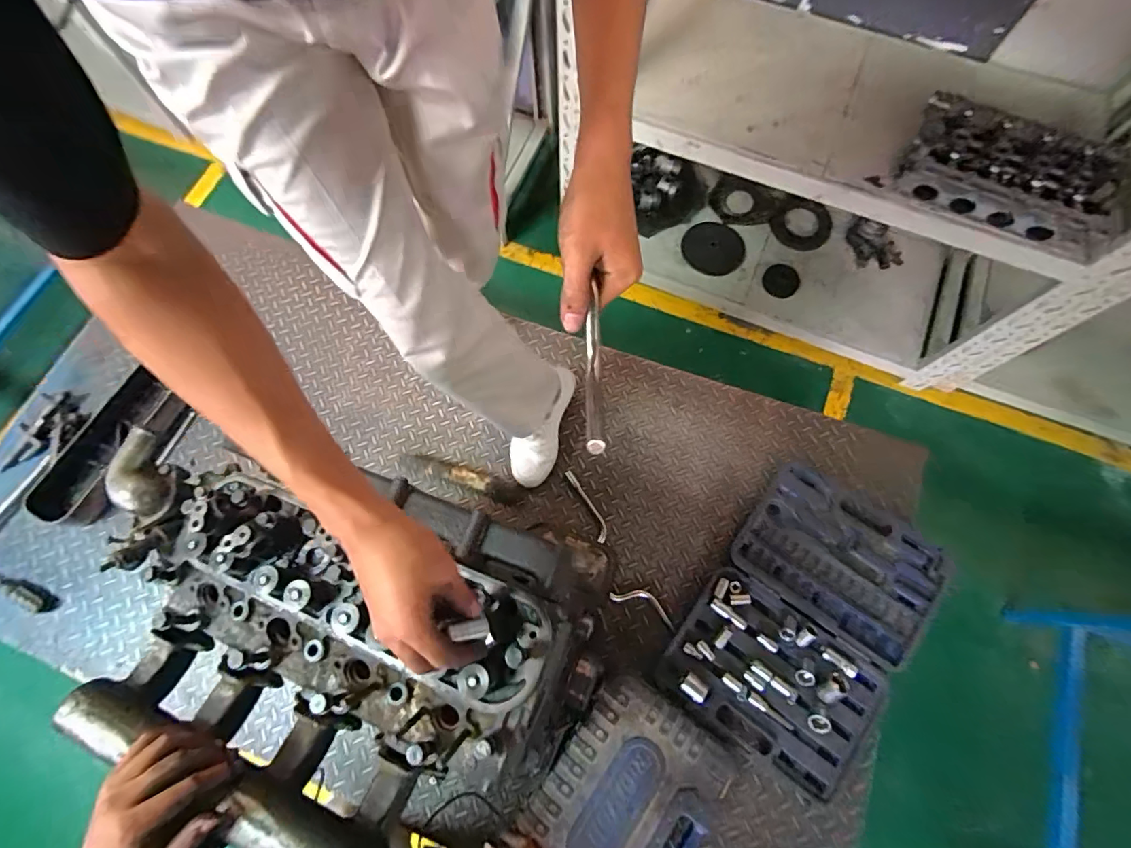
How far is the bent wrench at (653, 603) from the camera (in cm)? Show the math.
Edges: (608, 594), (674, 627)
Real span across the view ≈ 15.6 cm
Span in pixels = √((674 − 608)² + (627 − 594)²) = 74 px
Focal length ≈ 500 px
Distance from the camera = focal length × real span / span in pixels = 500 × 15.6 / 74 = 105.4 cm
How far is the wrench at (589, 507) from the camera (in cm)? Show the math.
Edges: (568, 470), (605, 543)
Real span across the view ≈ 18.6 cm
Span in pixels = √((605 − 568)² + (543 − 470)²) = 82 px
Distance from the camera = focal length × real span / span in pixels = 500 × 18.6 / 82 = 113.4 cm
